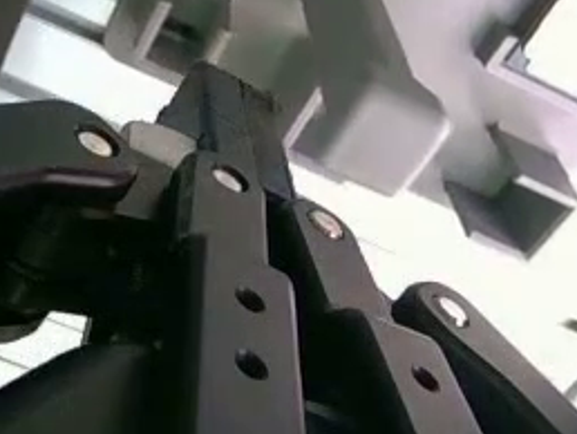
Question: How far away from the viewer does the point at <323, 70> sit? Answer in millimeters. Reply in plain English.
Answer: Along the camera's viewing axis, the point at <323, 70> is 280 mm out.

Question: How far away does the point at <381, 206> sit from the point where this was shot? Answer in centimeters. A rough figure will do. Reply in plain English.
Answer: The point at <381, 206> lies at roughly 43 cm from the camera.

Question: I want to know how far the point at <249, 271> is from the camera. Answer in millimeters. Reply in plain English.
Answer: The estimated depth of the point at <249, 271> from the camera is 98 mm.

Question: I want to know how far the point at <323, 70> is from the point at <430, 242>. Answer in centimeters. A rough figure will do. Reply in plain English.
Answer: Between the point at <323, 70> and the point at <430, 242>, the distance is 18 cm.

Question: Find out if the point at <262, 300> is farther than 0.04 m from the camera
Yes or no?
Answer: Yes.

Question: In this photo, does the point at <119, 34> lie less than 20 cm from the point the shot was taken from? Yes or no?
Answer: No.

